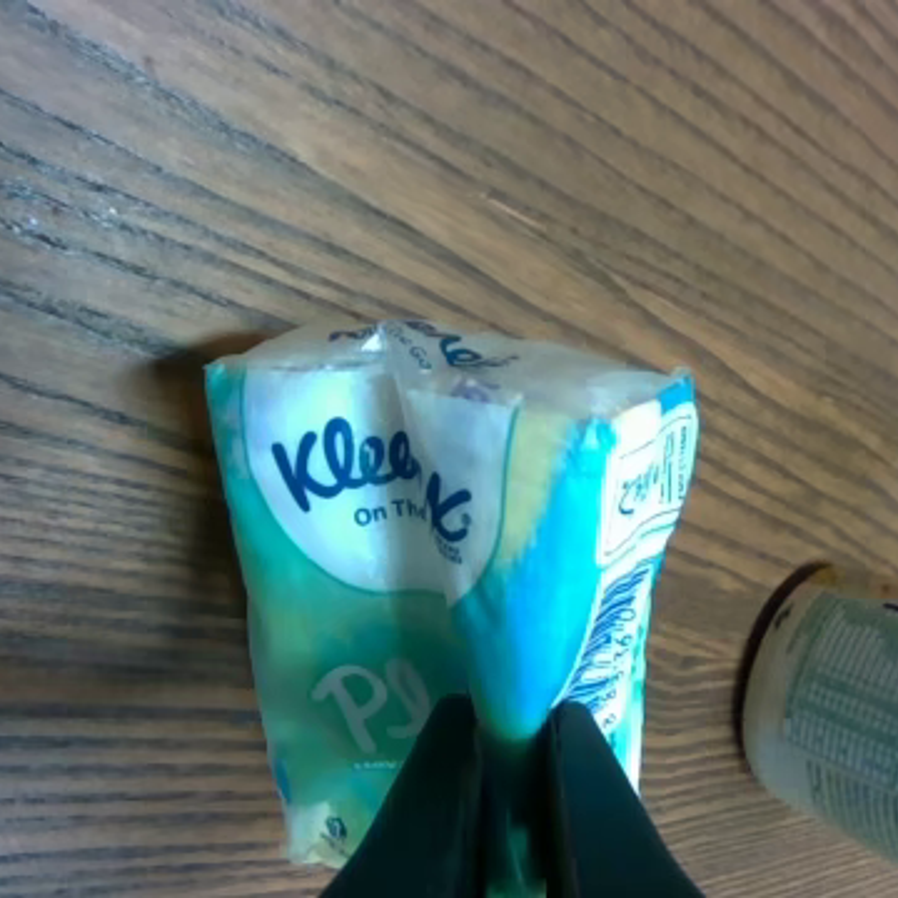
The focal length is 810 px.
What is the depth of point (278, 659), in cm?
10.0
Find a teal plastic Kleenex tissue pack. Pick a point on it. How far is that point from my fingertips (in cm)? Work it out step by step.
Where the fingertips would meet: pixel (537, 742), depth ≈ 9.5 cm
Teal plastic Kleenex tissue pack: pixel (455, 465), depth ≈ 8.1 cm
Forward = object depth - fingertip depth = 8.1 - 9.5 = -1.4 cm
Right of the fingertips ≈ -0.8 cm
Down from the fingertips ≈ -3.3 cm
Distance = √(forward² + right² + down²) = √((-1.4)² + (-0.8)² + (-3.3)²) = 3.7 cm
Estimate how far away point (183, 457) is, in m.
0.110
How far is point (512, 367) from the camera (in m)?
0.092
